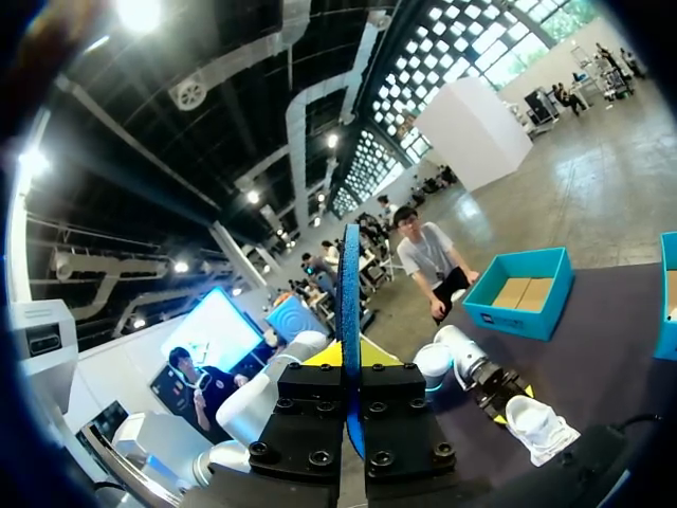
The estimated depth of the spot at pixel (347, 195) from the camera is 7.4 m.
The range from the camera to the spot at pixel (487, 161) is 4.4 m.
Judging by eye, the spot at pixel (361, 68) is 4.3 m from the camera.
From where the picture was taken, the spot at pixel (202, 181) is about 4.3 m away.
Taking depth into account, the spot at pixel (361, 68) and the spot at pixel (487, 161) are 4.1 m apart.
The spot at pixel (506, 378) has a depth from the camera of 0.4 m.
The distance from the spot at pixel (202, 181) to the spot at pixel (446, 135) is 6.3 m.
